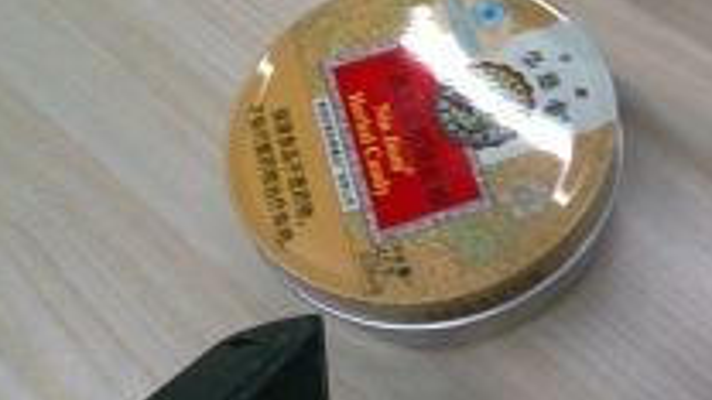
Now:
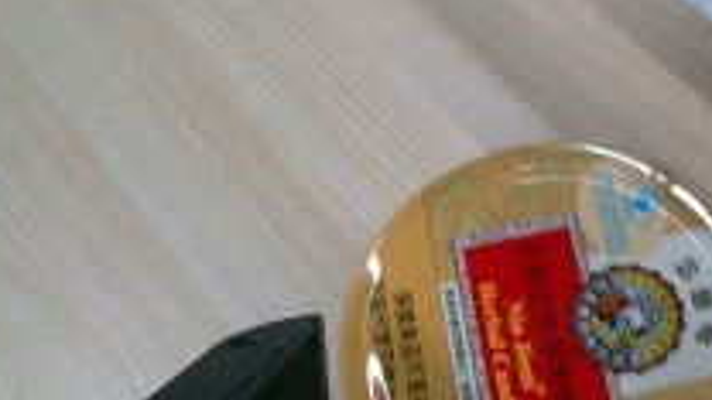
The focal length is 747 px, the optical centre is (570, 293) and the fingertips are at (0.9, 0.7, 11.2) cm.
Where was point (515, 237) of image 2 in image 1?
[377, 54]
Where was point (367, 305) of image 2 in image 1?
[248, 124]
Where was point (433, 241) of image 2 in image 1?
[304, 65]
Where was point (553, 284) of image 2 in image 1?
[415, 86]
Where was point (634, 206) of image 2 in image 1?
[483, 16]
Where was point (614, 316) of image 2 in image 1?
[471, 104]
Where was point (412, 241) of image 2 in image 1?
[286, 68]
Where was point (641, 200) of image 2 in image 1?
[489, 10]
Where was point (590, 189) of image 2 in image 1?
[443, 8]
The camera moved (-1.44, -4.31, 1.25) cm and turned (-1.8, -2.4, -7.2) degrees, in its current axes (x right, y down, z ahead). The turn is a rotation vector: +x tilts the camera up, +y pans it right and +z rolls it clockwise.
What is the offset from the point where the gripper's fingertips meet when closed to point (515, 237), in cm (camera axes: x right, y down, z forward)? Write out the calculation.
Same point in image 1: (377, 54)
Lens distortion: small
Corrected for the turn = (377, 54) rotated by (1.8, 2.4, 7.2) degrees = (441, 10)
Parallax in y = 10 − 237 = -227 px
Pixels from centre = 10 − 293 = -283 px
Depth = (focal length × move down − pixels from centre × move ahead) ÷ parallax = (747 × (-4.31) − (-283) × 1.25) ÷ (-227) = (-3219.57 − (-353.75)) ÷ (-227) = -2865.82 ÷ (-227) = 12.6 cm
Right of the camera = (x − centre x) × depth ÷ focal length = (515 − 570) × 12.6 ÷ 747 = -0.9 cm
Down from the camera = (y − centre y) × depth ÷ focal length = (237 − 293) × 12.6 ÷ 747 = -0.9 cm
Offset = (right, down, depth) − fingertips = (-0.9, -0.9, 12.6) − (0.9, 0.7, 11.2) = (-1.8, -1.6, 1.4) cm
Between the fingers? no
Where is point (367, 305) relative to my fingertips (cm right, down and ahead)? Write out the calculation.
Same point in image 1: (248, 124)
Lens distortion: small
Corrected for the turn = (248, 124) rotated by (1.8, 2.4, 7.2) degrees = (307, 65)
Parallax in y = 65 − 305 = -240 px
Pixels from centre = 65 − 293 = -228 px
Depth = (focal length × move down − pixels from centre × move ahead) ÷ parallax = (747 × (-4.31) − (-228) × 1.25) ÷ (-240) = (-3219.57 − (-285)) ÷ (-240) = -2934.57 ÷ (-240) = 12.2 cm
Right of the camera = (x − centre x) × depth ÷ focal length = (367 − 570) × 12.2 ÷ 747 = -3.3 cm
Down from the camera = (y − centre y) × depth ÷ focal length = (305 − 293) × 12.2 ÷ 747 = 0.2 cm
Offset = (right, down, depth) − fingertips = (-3.3, 0.2, 12.2) − (0.9, 0.7, 11.2) = (-4.2, -0.5, 1.0) cm
Between the fingers? maybe
